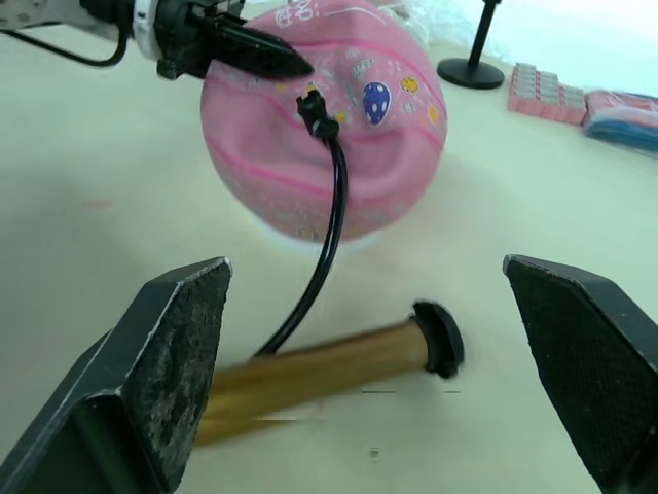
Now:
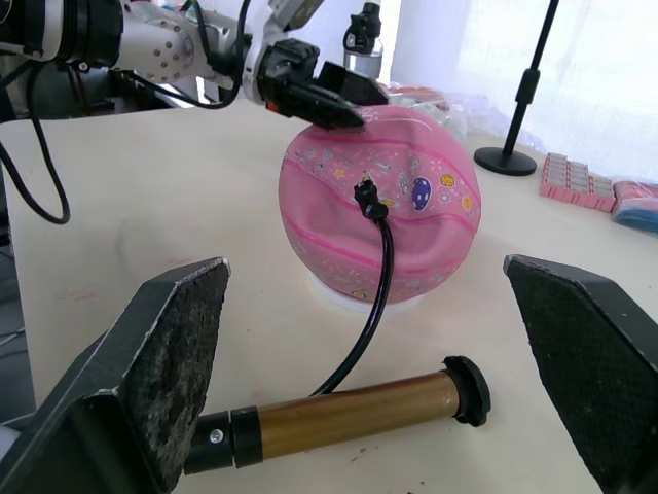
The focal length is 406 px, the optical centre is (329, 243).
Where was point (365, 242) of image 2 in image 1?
[313, 168]
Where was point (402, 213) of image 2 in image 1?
[356, 129]
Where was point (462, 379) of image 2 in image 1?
[432, 328]
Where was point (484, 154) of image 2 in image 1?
[448, 67]
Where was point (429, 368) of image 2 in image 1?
[395, 313]
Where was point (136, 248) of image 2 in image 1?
[37, 193]
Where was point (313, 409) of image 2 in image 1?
[255, 377]
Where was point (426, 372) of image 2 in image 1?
[391, 320]
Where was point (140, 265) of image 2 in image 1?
[43, 213]
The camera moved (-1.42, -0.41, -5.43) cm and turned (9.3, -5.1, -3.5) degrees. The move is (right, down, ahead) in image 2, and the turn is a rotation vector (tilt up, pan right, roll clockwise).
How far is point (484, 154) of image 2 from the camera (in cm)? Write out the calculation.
Match in image 1: (448, 67)
Lens distortion: small
Without the rotation = (448, 67) rotated by (-9.3, 5.1, 3.5) degrees = (489, 145)
Parallax in y = 145 - 154 = -9 px, too small to triangulate
Depth ≈ 66.3 cm
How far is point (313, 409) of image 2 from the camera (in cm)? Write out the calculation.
Match in image 1: (255, 377)
Lens distortion: small
Without the rotation = (255, 377) rotated by (-9.3, 5.1, 3.5) degrees = (278, 448)
Parallax in y = 448 - 409 = 39 px
Pixels from centre = 448 - 243 = 205 px
Depth = (focal length × move down - pixels from centre × move ahead) / parallax = (406 × (-0.41) - 205 × (-5.43)) / 39 = (-166.46 - (-1113.15)) / 39 = 946.69 / 39 = 24.3 cm
